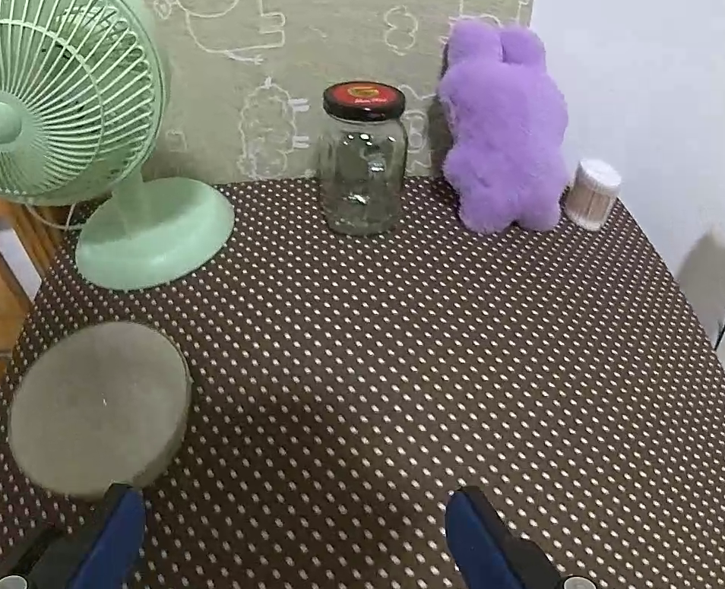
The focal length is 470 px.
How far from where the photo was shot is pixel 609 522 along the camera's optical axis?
10.69 inches

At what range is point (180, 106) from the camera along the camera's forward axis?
0.455 meters

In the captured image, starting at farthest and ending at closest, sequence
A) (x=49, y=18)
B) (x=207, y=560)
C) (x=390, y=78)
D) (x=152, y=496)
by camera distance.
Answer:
(x=390, y=78) > (x=152, y=496) > (x=207, y=560) > (x=49, y=18)

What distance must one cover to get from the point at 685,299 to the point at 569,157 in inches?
9.08

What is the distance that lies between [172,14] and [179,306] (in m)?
0.297

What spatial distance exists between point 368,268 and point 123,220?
0.805 ft

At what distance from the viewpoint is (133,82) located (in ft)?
0.812

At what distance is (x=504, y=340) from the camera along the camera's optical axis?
38.1 centimetres

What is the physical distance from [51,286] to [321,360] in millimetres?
292

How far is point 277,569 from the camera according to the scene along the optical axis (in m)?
0.242

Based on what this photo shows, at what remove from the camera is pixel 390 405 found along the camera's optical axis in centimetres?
33.0

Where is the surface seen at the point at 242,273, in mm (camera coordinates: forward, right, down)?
(418, -109, -21)

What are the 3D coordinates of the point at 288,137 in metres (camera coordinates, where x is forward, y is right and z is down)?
(0.507, -0.079, -0.180)

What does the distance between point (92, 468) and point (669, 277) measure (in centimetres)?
58.3

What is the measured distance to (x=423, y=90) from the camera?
0.485 meters

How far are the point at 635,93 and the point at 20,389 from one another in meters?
0.709

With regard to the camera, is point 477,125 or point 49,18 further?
point 477,125

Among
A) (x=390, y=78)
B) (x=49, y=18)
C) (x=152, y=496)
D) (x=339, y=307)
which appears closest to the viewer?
(x=49, y=18)

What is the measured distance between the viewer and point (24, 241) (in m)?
0.483

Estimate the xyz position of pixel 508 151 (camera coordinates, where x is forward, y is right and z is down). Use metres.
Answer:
(0.429, 0.144, -0.141)

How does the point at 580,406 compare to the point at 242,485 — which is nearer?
the point at 242,485

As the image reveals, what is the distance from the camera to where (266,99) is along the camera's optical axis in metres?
0.470

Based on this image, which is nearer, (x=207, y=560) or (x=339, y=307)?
(x=207, y=560)
